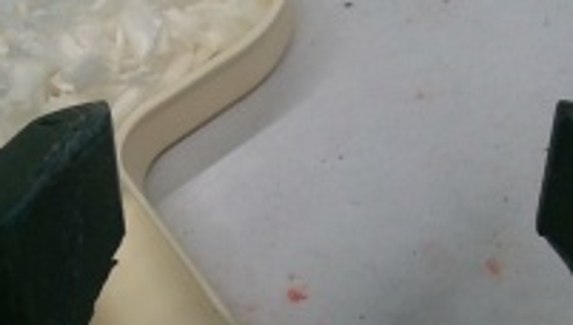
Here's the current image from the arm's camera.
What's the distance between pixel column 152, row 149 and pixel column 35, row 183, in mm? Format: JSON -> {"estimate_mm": 93}
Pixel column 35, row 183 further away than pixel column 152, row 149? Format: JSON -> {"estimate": false}
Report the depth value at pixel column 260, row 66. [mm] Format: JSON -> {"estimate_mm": 179}
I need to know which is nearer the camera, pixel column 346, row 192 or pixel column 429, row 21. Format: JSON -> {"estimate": "pixel column 346, row 192"}
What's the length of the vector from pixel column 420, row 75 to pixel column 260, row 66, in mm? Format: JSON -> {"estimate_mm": 46}
